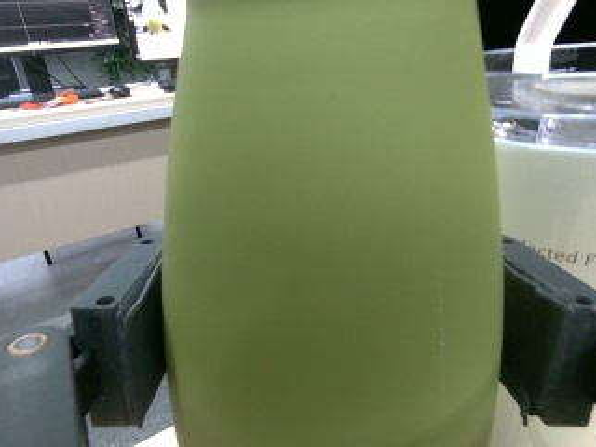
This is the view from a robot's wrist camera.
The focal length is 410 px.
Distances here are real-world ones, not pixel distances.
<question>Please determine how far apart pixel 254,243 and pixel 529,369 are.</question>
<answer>Just about 2.3 inches.</answer>
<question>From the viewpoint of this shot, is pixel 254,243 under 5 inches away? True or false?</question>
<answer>True</answer>
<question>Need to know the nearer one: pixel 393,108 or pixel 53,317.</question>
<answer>Should be pixel 393,108.</answer>
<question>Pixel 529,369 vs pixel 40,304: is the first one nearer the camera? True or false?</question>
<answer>True</answer>
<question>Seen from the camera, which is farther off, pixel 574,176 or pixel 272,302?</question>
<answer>Pixel 574,176 lies farther out.</answer>
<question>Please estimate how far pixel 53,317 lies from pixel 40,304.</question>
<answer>Around 5.0 inches, point to point.</answer>
